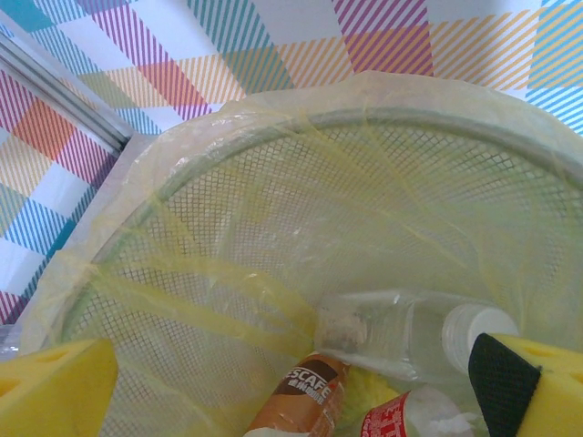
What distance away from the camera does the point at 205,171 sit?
193 millimetres

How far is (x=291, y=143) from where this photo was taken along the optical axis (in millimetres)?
183

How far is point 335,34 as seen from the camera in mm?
381

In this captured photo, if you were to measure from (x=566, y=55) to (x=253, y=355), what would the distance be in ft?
1.26

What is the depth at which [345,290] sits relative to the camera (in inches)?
12.51

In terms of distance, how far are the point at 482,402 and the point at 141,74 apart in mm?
627

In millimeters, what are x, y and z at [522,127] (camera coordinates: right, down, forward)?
(83, -33, 125)

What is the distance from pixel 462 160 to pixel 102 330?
199 millimetres

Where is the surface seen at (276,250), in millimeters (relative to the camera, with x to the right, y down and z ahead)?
(-8, 22, 259)

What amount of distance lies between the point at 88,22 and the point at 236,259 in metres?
0.47

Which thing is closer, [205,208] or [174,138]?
[174,138]

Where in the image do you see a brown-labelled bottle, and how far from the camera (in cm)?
(304, 395), 28.8 cm

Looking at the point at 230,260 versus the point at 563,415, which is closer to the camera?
the point at 563,415

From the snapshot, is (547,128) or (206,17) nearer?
(547,128)

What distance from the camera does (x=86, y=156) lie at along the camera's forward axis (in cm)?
77.9

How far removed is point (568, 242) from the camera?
13.0 centimetres

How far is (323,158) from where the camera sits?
0.617ft

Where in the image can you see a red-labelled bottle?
(392,424)

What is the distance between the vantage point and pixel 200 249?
22.6 cm
